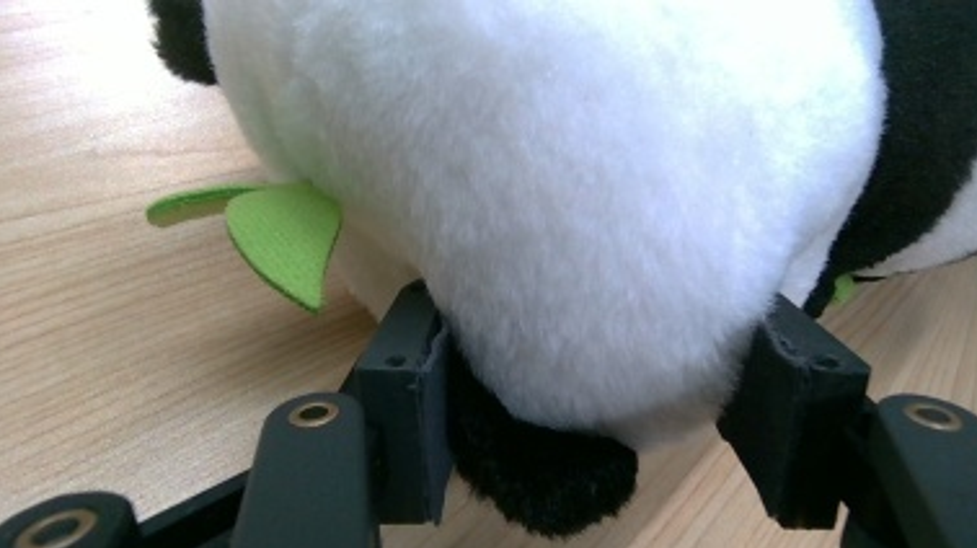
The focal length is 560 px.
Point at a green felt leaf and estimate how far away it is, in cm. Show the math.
Pixel: (285, 215)
Endpoints: (229, 229), (330, 252)
Size in the image = √((330 − 229)² + (252 − 229)²) = 104 px
Actual size ≈ 1.6 cm
Depth = focal length × actual size ÷ size in the image = 560 × 1.6 ÷ 104 = 8.6 cm
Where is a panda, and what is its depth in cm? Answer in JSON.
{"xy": [629, 164], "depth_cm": 7.3}
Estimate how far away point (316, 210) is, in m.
0.092
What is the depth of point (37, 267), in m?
0.127
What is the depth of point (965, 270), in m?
0.247
